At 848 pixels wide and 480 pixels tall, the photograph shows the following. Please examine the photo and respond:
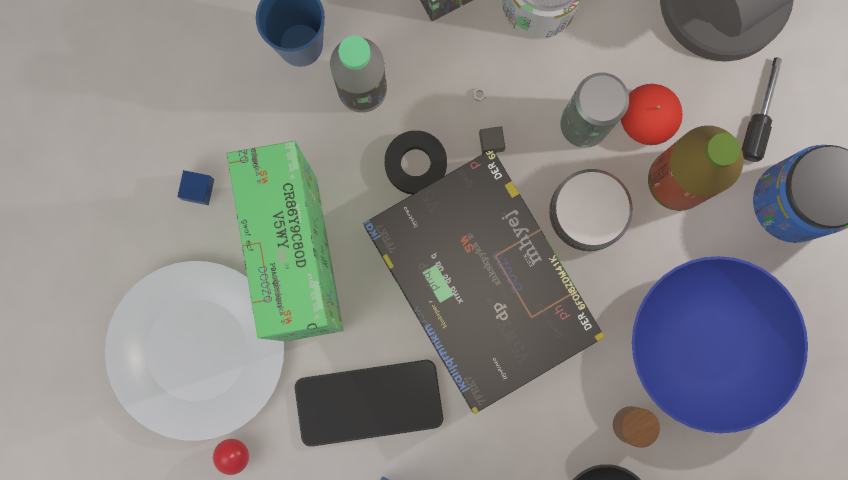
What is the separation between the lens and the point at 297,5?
1274 mm

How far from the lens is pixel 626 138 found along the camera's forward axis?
4.337 feet

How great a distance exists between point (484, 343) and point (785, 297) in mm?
316

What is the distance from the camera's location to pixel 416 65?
132.9 cm

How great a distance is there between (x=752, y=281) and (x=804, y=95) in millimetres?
218

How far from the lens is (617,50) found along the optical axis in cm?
133.1

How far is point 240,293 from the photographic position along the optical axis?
1293 mm

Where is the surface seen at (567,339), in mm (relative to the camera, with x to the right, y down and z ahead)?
(145, 100, 1234)

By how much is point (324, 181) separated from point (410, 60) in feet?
0.53

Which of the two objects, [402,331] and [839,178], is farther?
[402,331]

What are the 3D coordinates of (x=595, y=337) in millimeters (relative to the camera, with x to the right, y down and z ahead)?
(173, 98, 1234)

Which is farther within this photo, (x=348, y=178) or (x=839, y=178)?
(x=348, y=178)

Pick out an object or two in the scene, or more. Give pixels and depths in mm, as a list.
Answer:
- plate (191, 352): 1294 mm

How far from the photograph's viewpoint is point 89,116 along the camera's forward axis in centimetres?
132.2

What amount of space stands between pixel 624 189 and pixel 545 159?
94 mm

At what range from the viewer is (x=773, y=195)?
123.5 cm

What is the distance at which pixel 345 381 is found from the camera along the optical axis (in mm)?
1288
